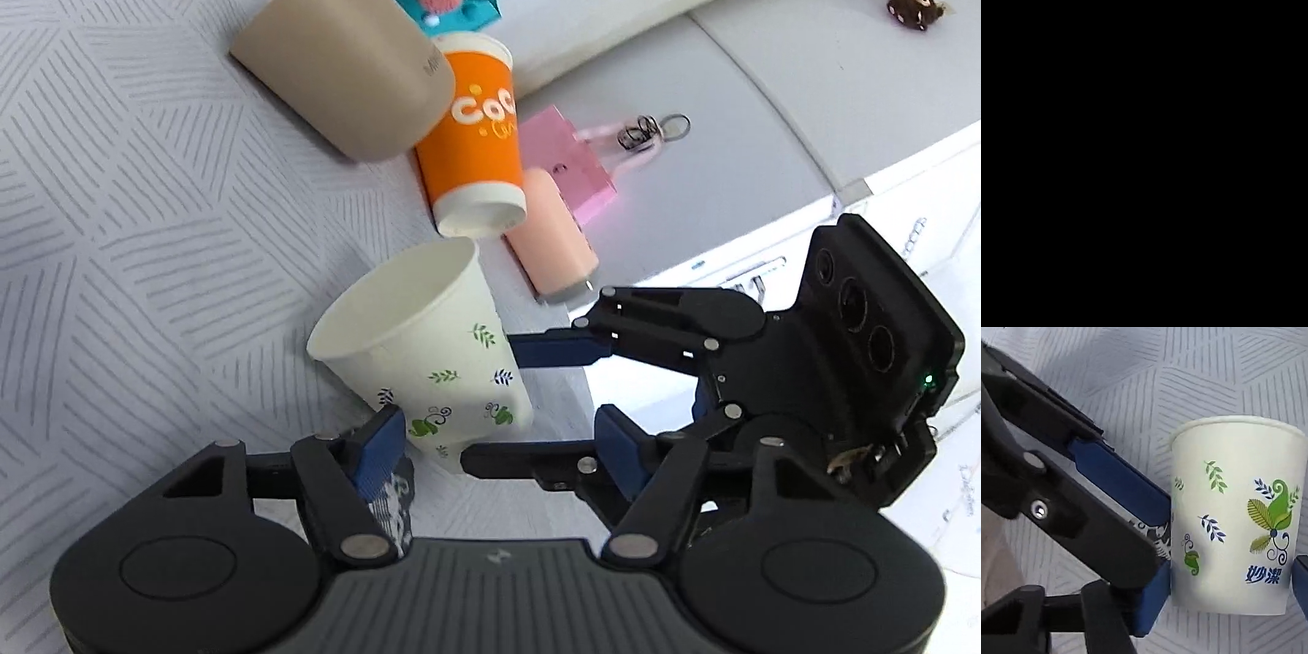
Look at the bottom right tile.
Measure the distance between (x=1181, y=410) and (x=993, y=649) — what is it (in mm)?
196

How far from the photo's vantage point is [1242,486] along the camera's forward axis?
0.124 meters

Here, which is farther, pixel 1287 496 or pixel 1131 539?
pixel 1287 496

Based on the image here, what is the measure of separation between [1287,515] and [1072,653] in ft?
0.452

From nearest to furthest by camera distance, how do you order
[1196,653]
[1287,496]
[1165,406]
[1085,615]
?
[1085,615] < [1287,496] < [1196,653] < [1165,406]

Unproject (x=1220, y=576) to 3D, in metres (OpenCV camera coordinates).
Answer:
(0.025, 0.029, 0.122)

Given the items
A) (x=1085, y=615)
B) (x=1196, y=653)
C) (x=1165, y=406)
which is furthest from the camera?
(x=1165, y=406)

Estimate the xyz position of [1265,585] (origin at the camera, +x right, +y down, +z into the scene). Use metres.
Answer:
(0.042, 0.034, 0.123)

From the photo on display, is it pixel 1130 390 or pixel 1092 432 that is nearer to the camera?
pixel 1092 432

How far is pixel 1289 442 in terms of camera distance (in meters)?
0.129

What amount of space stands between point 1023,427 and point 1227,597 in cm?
12.3

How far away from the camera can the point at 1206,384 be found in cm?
23.9

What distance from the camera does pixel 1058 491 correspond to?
0.099m

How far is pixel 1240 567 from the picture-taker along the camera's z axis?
0.119 metres

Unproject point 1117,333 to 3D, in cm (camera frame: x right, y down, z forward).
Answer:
(-2.6, -12.4, 27.9)

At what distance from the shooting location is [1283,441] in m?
0.128

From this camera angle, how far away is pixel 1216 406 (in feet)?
0.755

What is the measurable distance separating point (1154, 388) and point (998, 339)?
0.178 meters

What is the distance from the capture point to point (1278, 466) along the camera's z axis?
0.415 feet

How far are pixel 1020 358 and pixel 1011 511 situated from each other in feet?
0.774

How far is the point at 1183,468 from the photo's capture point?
13.4 cm
